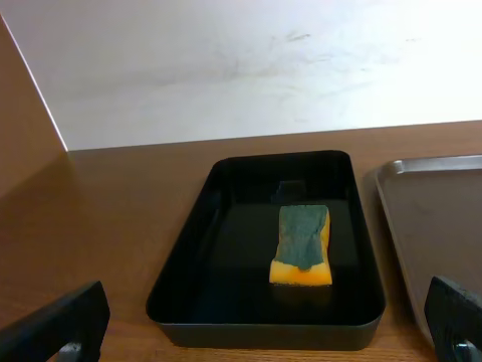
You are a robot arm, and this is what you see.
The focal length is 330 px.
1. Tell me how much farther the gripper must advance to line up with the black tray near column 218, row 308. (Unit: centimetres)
14.7 cm
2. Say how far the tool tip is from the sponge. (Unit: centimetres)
20.4 cm
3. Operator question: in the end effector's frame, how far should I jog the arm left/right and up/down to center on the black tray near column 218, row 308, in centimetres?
4.6 cm left / 16.4 cm down
